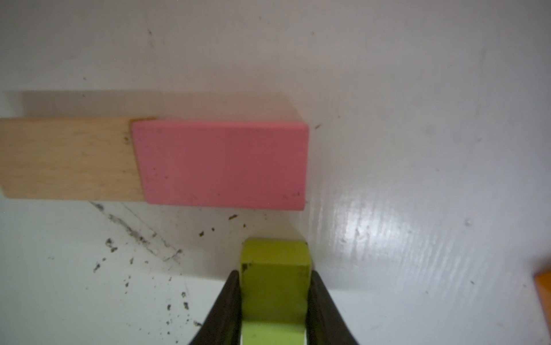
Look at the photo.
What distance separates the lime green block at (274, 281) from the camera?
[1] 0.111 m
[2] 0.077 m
[2] 0.077 m

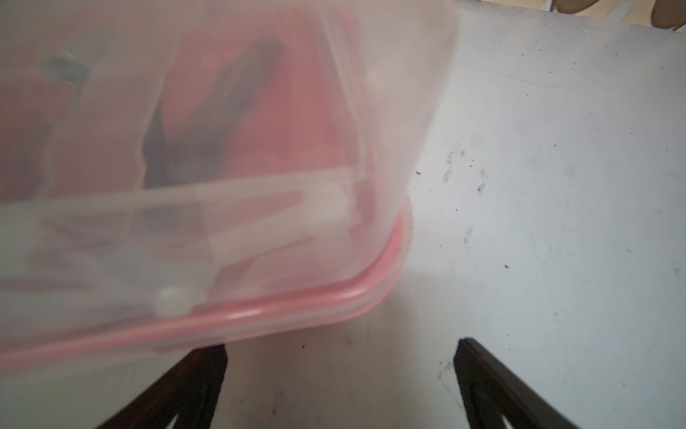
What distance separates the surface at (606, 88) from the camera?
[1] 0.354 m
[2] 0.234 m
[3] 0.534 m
[2] 0.234 m

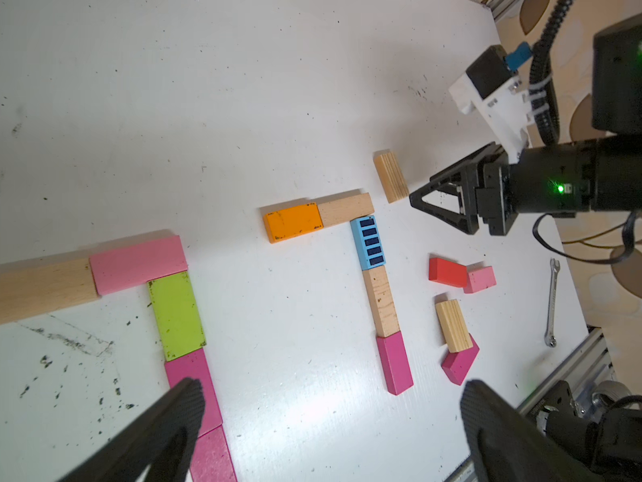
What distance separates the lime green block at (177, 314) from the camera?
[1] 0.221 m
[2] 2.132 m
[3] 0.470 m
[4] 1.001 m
[1] 0.221 m

